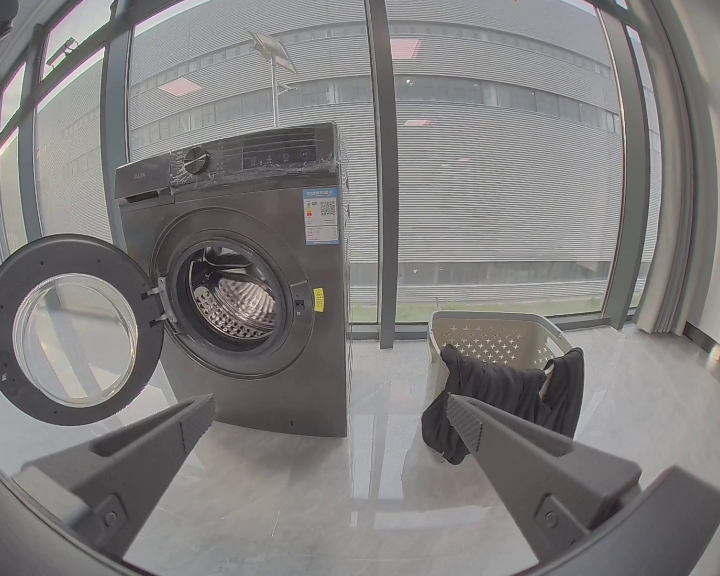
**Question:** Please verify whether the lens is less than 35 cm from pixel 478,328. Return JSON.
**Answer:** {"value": false}

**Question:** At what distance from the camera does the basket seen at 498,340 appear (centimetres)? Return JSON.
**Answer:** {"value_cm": 74.8}

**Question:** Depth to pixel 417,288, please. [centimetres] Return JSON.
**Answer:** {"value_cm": 122.1}

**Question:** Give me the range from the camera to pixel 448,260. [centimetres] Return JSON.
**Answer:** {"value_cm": 117.1}

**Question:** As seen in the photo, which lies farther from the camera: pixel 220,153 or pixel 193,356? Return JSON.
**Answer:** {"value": "pixel 193,356"}

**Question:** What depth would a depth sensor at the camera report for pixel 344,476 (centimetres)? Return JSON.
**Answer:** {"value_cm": 58.4}

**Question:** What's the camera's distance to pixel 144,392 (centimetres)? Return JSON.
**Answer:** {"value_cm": 75.7}

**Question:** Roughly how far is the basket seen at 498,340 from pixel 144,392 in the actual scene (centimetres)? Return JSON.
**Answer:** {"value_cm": 133.8}

